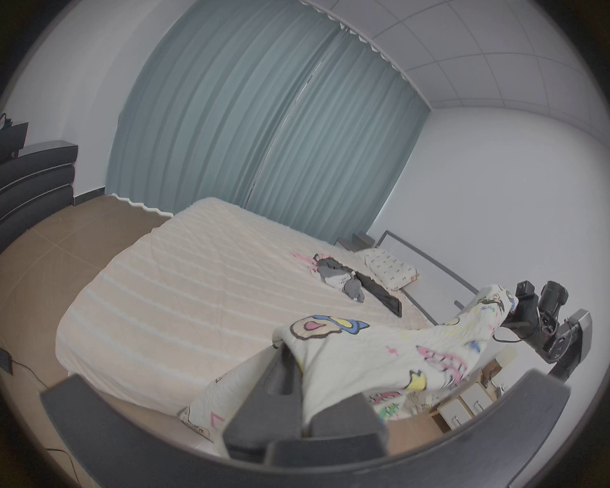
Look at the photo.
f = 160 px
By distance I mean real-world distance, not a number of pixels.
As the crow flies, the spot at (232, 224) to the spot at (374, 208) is one hundred eighty-nine centimetres.
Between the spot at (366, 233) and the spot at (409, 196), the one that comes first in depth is the spot at (409, 196).
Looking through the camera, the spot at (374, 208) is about two hundred seventeen centimetres away.
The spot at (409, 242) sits one hundred sixty-six centimetres from the camera.
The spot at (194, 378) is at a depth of twenty-four centimetres.
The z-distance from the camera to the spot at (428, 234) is one hundred forty-seven centimetres.
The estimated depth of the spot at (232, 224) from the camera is one hundred three centimetres.
